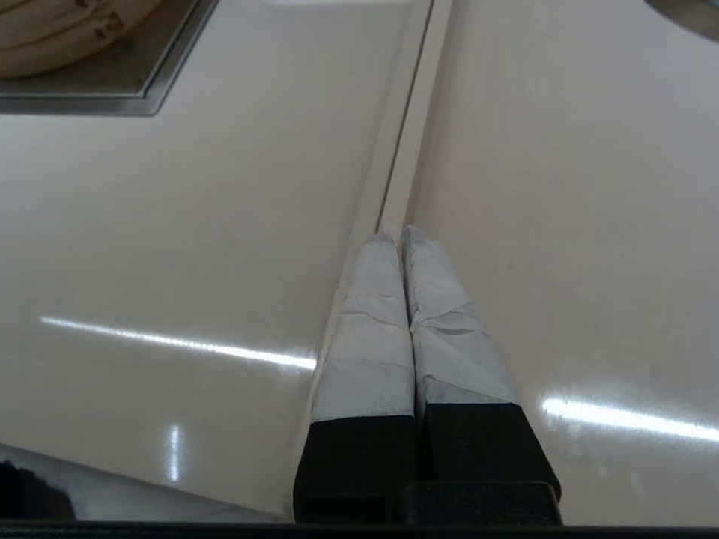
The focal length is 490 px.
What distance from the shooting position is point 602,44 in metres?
0.381

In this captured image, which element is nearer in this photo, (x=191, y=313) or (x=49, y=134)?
(x=191, y=313)

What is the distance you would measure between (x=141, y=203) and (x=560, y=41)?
1.187 feet

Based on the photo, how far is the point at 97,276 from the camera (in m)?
0.364

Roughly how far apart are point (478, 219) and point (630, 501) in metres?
0.181

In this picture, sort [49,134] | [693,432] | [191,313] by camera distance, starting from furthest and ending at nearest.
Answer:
[49,134]
[191,313]
[693,432]

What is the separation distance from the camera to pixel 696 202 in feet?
0.986

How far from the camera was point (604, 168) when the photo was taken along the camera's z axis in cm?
32.7

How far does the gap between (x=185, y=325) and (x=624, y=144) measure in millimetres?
322

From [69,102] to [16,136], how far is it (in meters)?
0.060

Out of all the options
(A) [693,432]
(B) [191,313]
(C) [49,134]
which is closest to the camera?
(A) [693,432]

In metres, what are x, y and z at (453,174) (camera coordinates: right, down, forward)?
(0.067, -0.067, 0.350)

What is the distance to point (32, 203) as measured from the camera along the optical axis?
1.371 ft

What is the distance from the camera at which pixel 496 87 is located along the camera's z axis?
381 millimetres

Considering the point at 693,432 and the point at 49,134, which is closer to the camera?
the point at 693,432

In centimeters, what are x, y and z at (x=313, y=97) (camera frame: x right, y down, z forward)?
(-3.9, -14.6, 41.7)

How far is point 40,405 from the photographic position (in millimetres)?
317

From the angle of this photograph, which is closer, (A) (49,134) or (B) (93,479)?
(B) (93,479)

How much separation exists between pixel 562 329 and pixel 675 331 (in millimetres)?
59

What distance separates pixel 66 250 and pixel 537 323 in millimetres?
353

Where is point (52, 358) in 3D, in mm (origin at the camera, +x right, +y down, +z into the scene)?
(-214, 62, 335)

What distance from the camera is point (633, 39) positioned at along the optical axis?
0.378 meters

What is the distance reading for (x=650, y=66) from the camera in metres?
0.360
